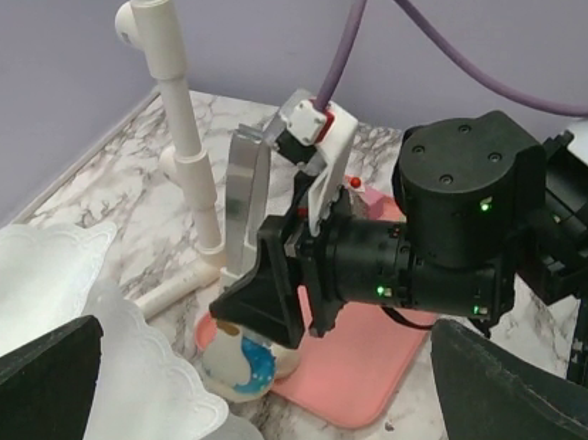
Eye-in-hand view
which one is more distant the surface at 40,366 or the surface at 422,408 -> The surface at 422,408
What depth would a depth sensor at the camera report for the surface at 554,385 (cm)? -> Around 9.5cm
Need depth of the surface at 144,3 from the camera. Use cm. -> Around 44.6cm
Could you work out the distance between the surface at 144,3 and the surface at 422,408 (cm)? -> Around 43.1cm
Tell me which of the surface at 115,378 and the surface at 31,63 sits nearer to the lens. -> The surface at 115,378
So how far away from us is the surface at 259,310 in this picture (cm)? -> Around 38.4cm
